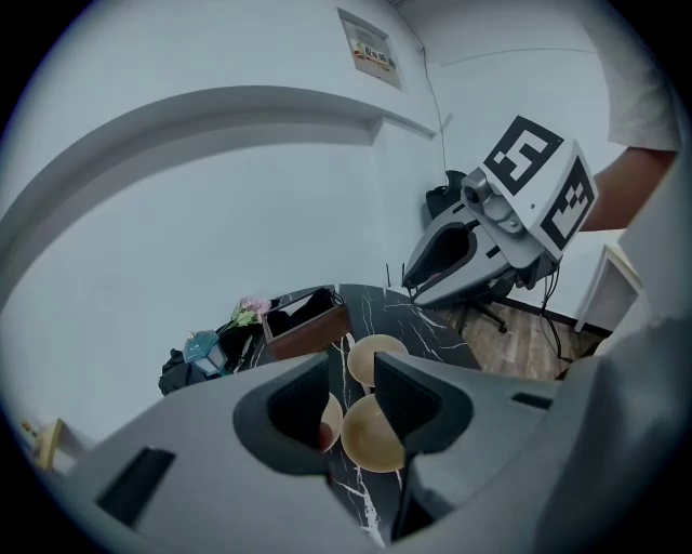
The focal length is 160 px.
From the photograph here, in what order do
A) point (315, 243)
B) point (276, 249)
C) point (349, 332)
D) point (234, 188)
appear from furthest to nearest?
point (315, 243), point (276, 249), point (234, 188), point (349, 332)

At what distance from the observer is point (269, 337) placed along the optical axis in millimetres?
325

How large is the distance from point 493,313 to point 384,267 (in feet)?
3.350

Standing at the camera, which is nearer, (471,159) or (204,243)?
(204,243)

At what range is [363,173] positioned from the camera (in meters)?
0.797

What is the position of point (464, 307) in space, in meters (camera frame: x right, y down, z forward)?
(1.007, 0.289, 1.224)

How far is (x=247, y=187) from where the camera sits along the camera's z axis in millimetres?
494

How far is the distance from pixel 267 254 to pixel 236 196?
9.72 inches

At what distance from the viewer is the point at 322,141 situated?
615 mm

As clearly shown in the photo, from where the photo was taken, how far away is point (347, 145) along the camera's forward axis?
0.693 meters

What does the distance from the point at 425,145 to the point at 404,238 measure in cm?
72.5

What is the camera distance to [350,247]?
86.4 cm

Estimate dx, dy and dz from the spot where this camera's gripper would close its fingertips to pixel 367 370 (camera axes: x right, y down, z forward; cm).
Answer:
(3.1, 14.1, 19.2)

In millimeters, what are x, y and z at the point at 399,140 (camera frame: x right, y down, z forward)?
(299, -778, 764)

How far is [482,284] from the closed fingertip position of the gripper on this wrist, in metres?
0.115

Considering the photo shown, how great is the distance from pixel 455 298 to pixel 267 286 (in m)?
0.655

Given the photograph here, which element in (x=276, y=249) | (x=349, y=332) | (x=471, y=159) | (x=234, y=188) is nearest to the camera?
(x=349, y=332)

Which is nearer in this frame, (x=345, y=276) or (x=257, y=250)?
(x=257, y=250)

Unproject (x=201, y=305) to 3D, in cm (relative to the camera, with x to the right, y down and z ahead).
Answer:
(-53.5, 11.4, 47.5)

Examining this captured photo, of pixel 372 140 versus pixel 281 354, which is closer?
pixel 281 354

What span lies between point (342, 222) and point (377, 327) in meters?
0.557

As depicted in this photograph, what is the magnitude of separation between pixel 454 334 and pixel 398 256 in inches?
28.96

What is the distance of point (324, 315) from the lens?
36.1cm

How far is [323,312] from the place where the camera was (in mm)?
394

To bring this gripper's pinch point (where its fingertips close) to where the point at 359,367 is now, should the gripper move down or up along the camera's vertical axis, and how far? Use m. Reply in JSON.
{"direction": "down", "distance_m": 0.132}

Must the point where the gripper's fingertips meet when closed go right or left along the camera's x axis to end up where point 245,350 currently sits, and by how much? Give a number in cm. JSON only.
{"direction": "left", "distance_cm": 30.6}

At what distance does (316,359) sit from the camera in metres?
0.079
